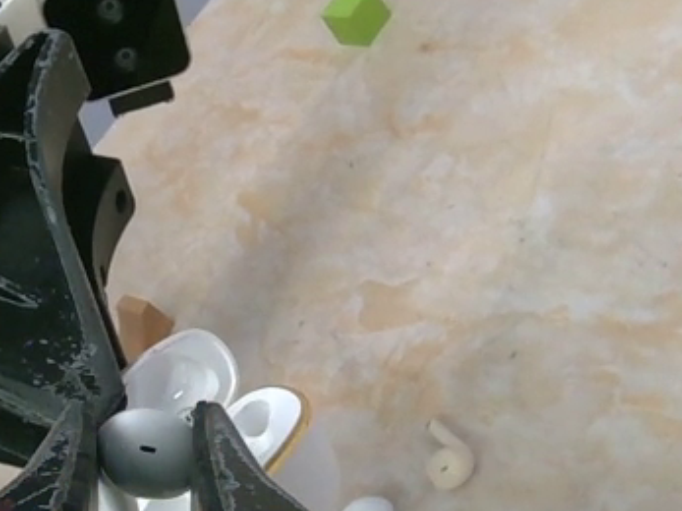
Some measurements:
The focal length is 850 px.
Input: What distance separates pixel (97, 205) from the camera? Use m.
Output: 0.244
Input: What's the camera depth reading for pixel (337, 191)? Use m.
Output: 0.472
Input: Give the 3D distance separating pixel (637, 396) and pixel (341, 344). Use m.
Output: 0.133
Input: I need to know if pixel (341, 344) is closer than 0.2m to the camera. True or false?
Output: False
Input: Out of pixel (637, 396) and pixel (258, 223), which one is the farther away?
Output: pixel (258, 223)
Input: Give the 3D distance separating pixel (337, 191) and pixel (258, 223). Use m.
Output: 0.050
